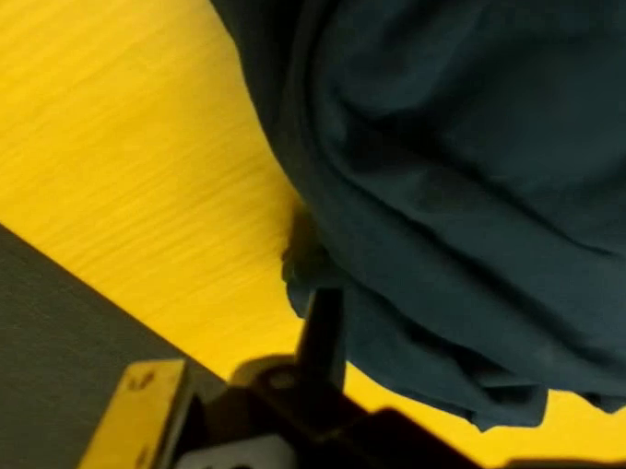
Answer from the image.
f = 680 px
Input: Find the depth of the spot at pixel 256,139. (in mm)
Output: Approx. 296 millimetres
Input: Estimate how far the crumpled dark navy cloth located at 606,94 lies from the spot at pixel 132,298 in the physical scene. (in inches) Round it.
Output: Approx. 10 inches
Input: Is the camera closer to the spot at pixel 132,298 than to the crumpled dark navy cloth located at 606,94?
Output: No
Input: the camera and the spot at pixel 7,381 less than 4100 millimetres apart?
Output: Yes
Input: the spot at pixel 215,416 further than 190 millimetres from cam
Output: No
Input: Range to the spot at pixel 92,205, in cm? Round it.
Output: Approx. 32 centimetres
